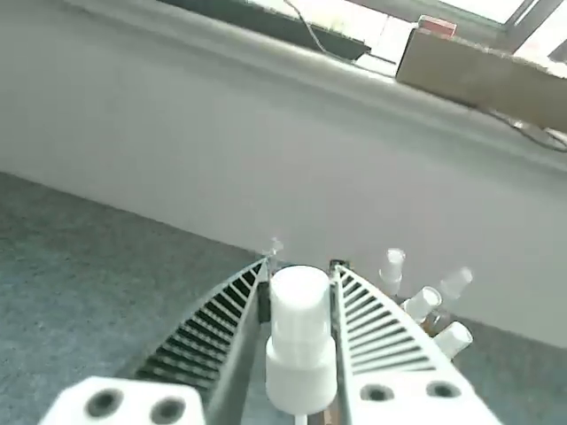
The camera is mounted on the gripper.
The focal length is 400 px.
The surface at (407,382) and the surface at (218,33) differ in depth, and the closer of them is the surface at (407,382).
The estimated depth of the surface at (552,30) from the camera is 64 cm.
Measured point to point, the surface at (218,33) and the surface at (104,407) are 38 cm apart.
